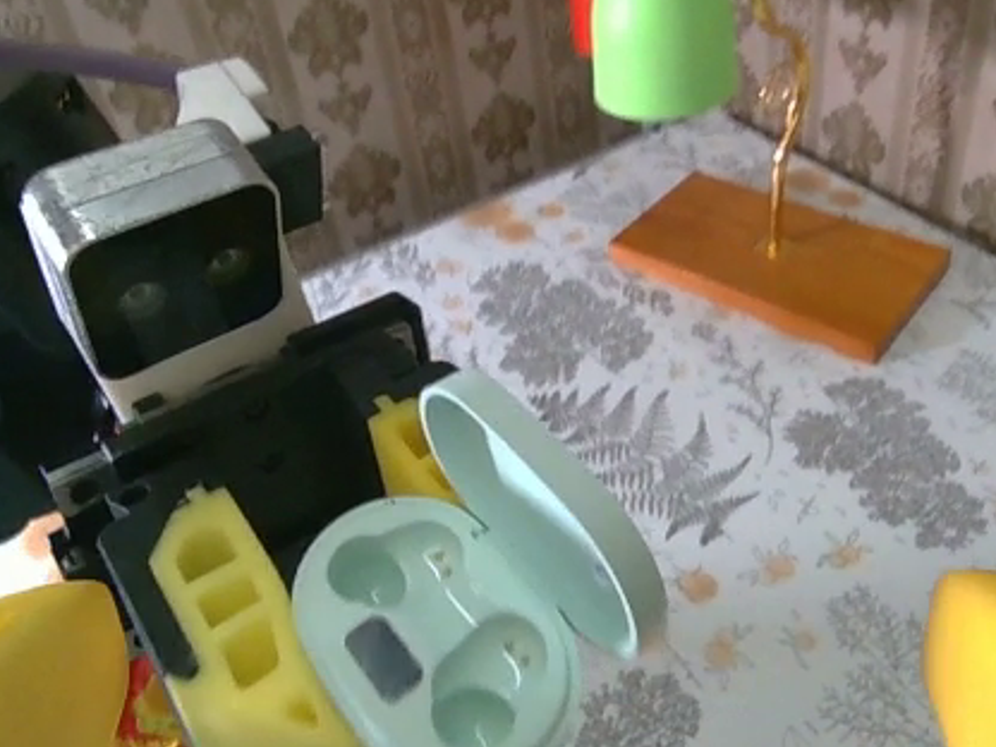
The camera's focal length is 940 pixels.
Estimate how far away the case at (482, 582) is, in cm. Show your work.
Physical span ≈ 5.9 cm
Edge pixels: (358, 733), (581, 464)
Span in the image = sqrt((581 - 358)^2 + (733 - 464)^2) = 349 px
Depth = focal length * physical span / span in the image = 940 * 5.9 / 349 = 15.9 cm
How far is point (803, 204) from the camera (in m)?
0.718
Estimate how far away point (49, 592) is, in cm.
8.6
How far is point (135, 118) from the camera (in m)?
0.704
